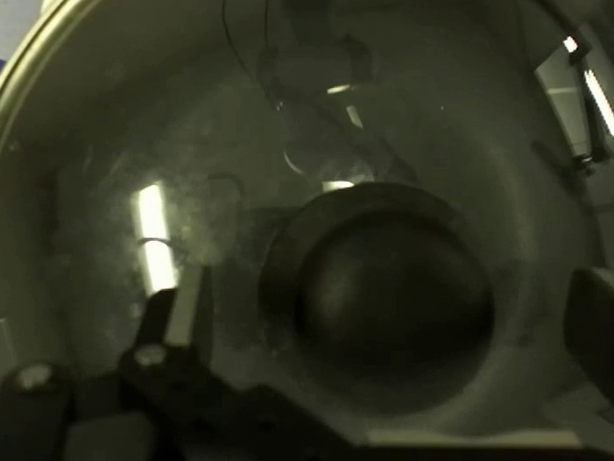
From the camera's viewpoint, the farther of point (271,106) and point (56,441) is point (271,106).
For point (5,29) versus point (122,447), closer to the camera is point (122,447).
From where the picture was taken, point (127,420) is about ten centimetres away.
As the crow flies, point (5,29) to point (271,106) is thirteen centimetres.
The range from the camera to point (475,167) is twenty-eight centimetres.
